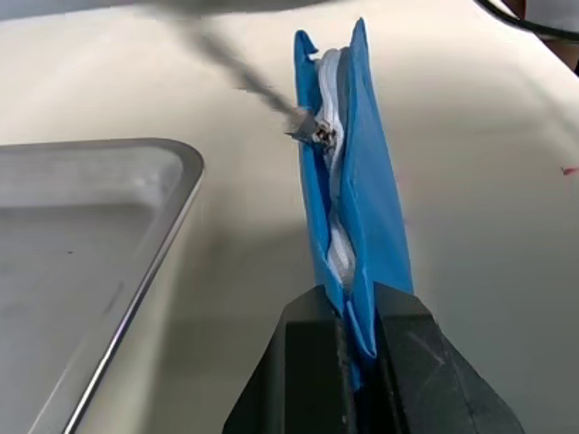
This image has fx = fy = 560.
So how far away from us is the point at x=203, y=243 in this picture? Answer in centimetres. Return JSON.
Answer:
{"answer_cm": 24.0}
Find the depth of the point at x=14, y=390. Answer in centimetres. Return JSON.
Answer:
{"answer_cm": 18.5}
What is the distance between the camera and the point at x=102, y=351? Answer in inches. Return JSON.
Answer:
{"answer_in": 7.1}
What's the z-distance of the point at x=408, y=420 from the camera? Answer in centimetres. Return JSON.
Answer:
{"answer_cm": 6.1}
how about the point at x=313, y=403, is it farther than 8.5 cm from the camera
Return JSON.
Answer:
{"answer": false}
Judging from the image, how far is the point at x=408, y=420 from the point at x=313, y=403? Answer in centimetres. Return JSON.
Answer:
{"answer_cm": 1.1}
